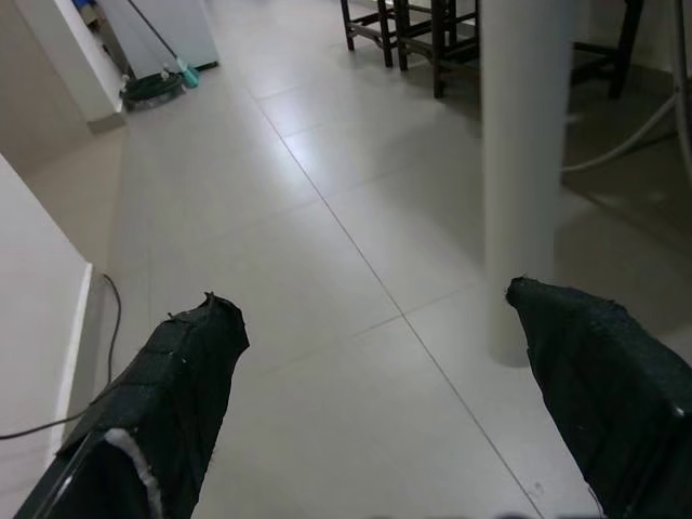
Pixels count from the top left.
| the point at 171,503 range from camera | 0.070 meters |
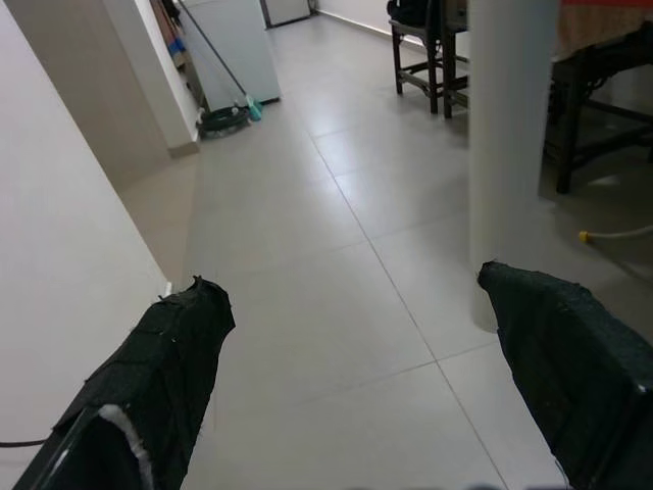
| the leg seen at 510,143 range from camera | 0.866 meters |
